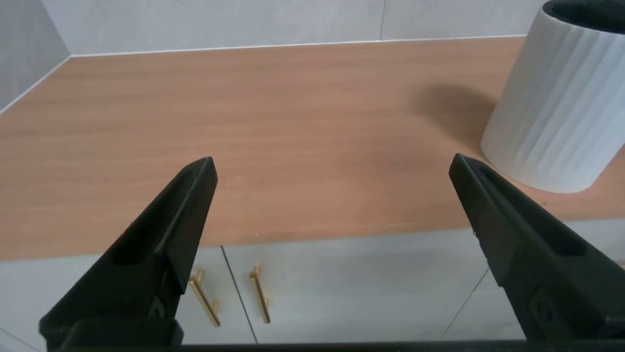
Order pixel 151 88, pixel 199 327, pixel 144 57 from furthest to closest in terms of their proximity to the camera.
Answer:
pixel 144 57, pixel 151 88, pixel 199 327

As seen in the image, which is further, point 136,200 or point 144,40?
point 144,40

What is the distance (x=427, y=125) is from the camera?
0.526 m

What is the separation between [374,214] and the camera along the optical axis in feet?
1.267

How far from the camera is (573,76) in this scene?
321mm

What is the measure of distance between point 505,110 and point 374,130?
0.186 m

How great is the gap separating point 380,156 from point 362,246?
14.1 centimetres

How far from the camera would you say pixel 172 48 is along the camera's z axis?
80.6 centimetres

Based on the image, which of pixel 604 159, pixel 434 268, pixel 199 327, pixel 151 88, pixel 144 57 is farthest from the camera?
pixel 144 57

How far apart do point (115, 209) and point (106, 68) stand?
1.646ft

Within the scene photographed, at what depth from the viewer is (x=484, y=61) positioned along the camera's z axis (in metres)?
0.726

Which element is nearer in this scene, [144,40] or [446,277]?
[446,277]

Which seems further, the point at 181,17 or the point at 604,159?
the point at 181,17

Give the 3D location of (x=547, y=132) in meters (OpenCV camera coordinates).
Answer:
(0.279, -0.055, 0.363)

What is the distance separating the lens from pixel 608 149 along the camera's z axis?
0.357 m

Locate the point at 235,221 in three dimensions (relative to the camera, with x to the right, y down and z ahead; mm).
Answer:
(-86, 49, 384)

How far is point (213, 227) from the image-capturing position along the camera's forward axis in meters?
0.378

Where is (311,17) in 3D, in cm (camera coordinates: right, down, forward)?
(1.0, -39.8, 77.6)

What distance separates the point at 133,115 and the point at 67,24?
39.6cm

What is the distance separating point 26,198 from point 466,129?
0.648 m

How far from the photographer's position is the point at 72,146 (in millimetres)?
511

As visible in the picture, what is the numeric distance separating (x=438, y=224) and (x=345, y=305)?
0.248 meters

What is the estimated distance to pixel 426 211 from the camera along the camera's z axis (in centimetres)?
38.7
